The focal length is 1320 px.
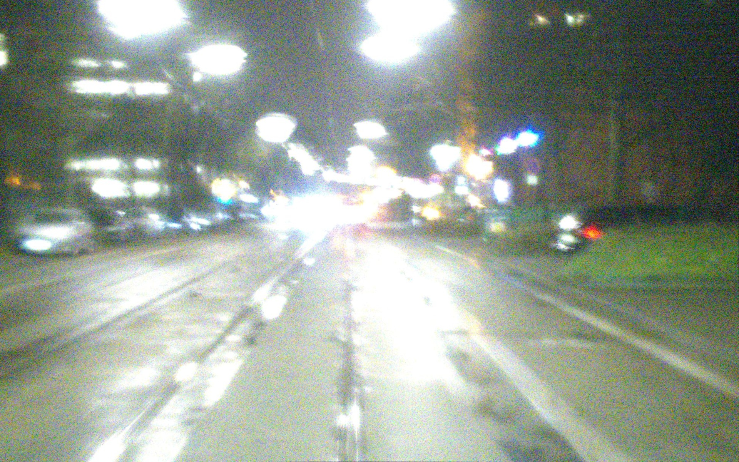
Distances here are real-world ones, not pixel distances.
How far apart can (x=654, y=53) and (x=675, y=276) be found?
17.2 meters

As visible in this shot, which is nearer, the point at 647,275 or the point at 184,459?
the point at 184,459

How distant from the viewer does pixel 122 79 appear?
55462 millimetres

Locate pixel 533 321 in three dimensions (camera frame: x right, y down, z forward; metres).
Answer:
(2.12, 1.20, 16.78)

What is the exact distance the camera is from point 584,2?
37854 mm

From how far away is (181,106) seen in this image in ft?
209

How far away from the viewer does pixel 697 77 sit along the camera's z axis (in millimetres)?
38419

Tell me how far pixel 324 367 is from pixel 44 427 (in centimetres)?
386

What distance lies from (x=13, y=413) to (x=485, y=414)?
11.1 feet

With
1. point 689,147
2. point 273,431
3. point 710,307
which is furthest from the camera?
point 689,147

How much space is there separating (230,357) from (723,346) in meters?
5.40

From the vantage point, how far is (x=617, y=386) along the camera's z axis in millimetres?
10895

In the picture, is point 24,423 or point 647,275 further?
point 647,275

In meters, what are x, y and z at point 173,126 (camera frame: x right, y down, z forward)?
(-9.45, -4.85, 64.44)

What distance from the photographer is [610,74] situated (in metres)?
36.2

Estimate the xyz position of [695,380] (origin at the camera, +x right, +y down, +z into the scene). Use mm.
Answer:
(2886, 1347, 11584)

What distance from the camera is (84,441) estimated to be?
27.2 feet

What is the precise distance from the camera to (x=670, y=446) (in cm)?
844

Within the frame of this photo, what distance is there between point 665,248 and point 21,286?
37.7ft

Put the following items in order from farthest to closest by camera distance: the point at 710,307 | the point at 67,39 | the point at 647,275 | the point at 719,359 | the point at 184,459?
the point at 67,39 → the point at 647,275 → the point at 710,307 → the point at 719,359 → the point at 184,459

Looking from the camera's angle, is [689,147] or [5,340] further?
[689,147]

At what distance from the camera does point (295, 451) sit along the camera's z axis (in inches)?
316

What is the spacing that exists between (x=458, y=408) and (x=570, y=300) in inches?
443
